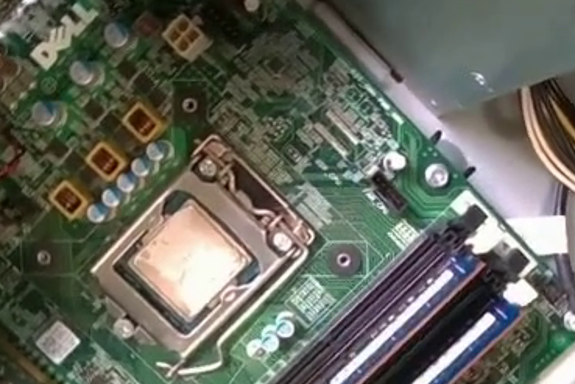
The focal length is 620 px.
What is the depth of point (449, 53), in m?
0.15
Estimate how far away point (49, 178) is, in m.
0.21
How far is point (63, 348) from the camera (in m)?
0.22
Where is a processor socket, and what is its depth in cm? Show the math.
Location: (218, 241)
Edge pixels: (136, 323), (268, 186)
Size in the image = sqrt((268 - 136)^2 + (323 - 186)^2) = 190 px
True size ≈ 6.7 cm
Depth = focal length * true size / size in the image = 620 * 6.7 / 190 = 21.9 cm
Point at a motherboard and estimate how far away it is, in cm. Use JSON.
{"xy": [159, 225], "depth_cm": 21.1}
